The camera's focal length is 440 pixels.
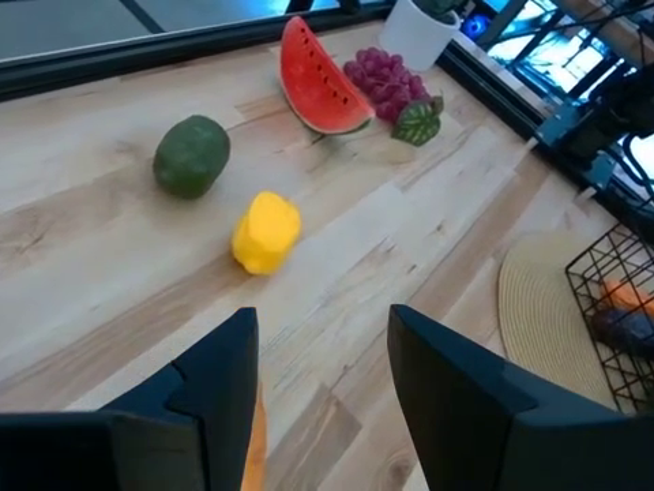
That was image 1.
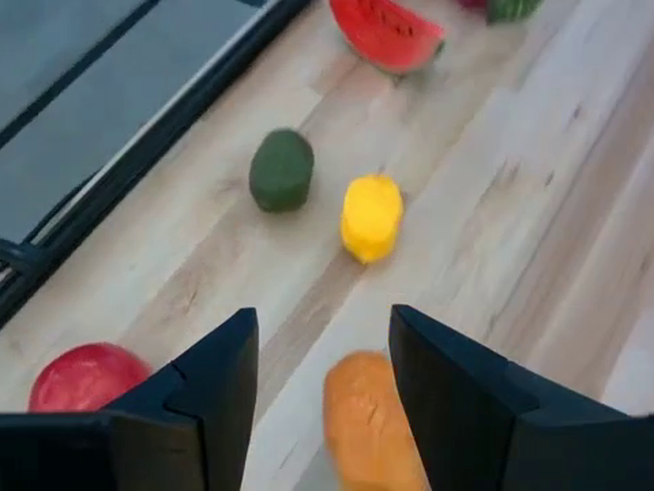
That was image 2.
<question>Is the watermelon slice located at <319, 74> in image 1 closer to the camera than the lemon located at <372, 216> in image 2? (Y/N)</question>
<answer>N</answer>
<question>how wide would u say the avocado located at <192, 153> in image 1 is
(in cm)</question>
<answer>5.0 cm</answer>
